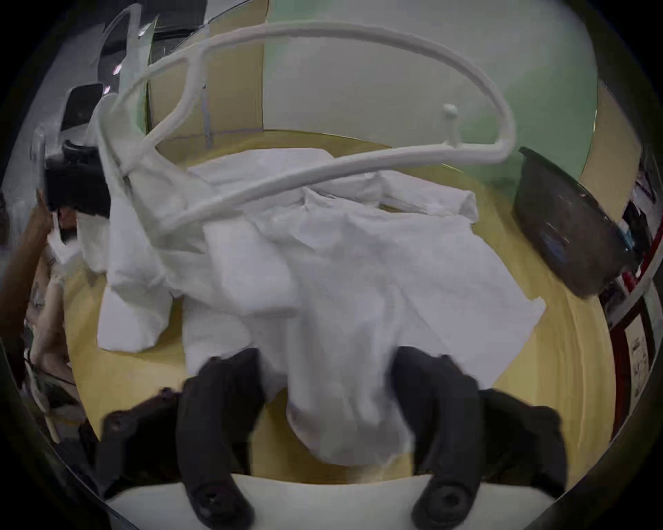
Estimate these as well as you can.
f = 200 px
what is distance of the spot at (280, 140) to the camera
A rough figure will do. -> Along the camera's viewing axis, the spot at (280, 140) is 50 centimeters out.
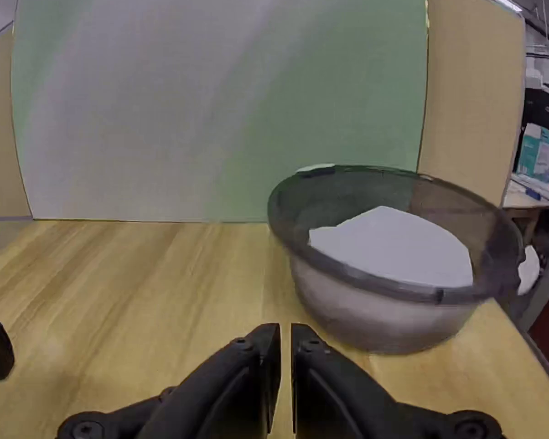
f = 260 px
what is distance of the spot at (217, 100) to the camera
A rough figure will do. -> Along the camera's viewing axis, the spot at (217, 100) is 49 centimeters out.
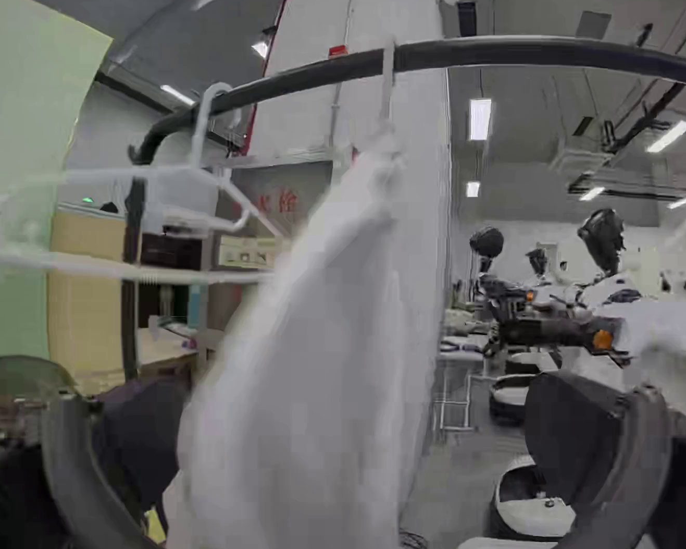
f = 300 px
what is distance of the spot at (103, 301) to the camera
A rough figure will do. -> Along the camera's viewing axis, the spot at (103, 301) is 95 centimeters out.
